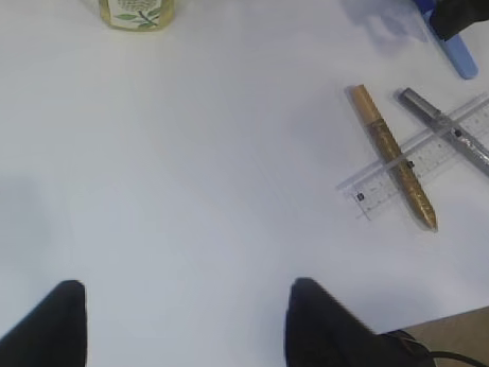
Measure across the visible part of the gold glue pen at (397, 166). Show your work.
Physical size ≈ 12.8 cm
Endpoints: (354, 88), (434, 230)
Apparent size = √((434 − 354)² + (230 − 88)²) = 163 px
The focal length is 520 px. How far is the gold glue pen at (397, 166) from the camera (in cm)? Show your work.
Distance from the camera = focal length × physical size / apparent size = 520 × 12.8 / 163 = 40.8 cm
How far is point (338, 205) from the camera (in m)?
0.414
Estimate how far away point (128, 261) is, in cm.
39.0
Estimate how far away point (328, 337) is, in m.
0.093
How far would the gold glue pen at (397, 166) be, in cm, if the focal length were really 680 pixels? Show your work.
Distance from the camera = focal length × physical size / apparent size = 680 × 12.8 / 163 = 53.4 cm
